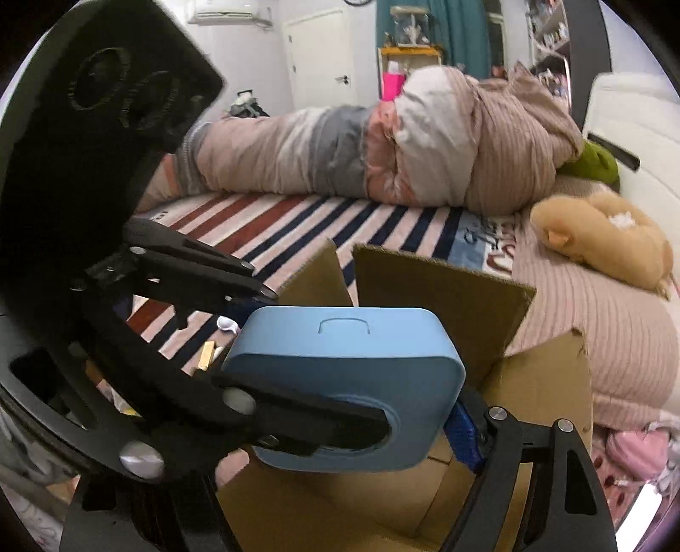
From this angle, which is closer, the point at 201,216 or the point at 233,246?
the point at 233,246

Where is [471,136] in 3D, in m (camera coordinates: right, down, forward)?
(0.254, -0.295, 0.395)

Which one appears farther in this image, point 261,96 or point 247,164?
point 261,96

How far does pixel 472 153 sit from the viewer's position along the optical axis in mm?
417

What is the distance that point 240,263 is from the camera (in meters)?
0.128

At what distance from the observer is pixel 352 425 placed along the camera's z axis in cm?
6.9

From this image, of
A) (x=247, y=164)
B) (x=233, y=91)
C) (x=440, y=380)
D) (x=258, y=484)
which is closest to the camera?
(x=440, y=380)

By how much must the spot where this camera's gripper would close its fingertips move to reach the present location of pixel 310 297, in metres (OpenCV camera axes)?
(-0.021, -0.031, 0.047)

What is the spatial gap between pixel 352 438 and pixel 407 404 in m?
0.021

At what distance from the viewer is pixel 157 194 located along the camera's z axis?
0.768 m

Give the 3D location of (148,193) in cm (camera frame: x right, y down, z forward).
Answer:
(-72.8, -36.6, 74.7)

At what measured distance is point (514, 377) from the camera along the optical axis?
0.479 feet

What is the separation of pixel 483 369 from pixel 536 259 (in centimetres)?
28.3

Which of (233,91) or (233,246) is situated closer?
(233,246)

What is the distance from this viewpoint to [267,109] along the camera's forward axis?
2.566 metres

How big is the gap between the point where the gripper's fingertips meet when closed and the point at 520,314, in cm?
12.2

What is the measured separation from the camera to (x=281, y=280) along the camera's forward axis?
0.440 meters

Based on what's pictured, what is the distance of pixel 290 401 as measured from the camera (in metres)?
0.062

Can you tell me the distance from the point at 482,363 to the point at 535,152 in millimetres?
464

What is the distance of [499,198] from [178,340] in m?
0.693

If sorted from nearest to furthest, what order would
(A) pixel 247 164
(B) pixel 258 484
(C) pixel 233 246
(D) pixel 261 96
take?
(B) pixel 258 484
(C) pixel 233 246
(A) pixel 247 164
(D) pixel 261 96

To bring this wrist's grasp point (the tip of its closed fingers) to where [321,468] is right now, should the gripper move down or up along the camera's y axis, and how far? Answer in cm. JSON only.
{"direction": "down", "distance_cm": 3.6}

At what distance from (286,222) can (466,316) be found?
0.517 metres

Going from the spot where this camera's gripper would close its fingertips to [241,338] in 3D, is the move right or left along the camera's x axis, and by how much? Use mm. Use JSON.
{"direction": "left", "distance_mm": 33}

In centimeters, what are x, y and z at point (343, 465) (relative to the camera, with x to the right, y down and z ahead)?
(0.1, 7.1, 8.8)

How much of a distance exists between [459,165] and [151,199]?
1.031 metres

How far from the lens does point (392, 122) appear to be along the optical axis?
0.495 m
